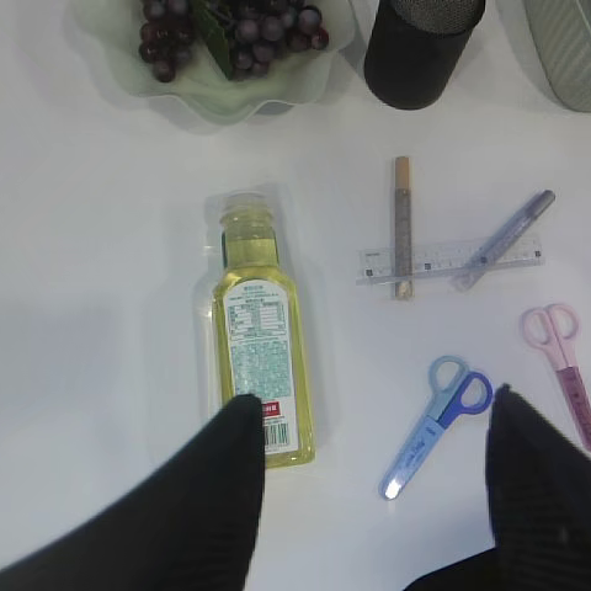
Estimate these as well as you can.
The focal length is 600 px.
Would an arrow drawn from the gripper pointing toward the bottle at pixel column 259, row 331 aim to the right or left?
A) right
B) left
B)

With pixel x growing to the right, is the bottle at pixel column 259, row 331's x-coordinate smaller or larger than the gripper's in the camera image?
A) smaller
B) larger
A)

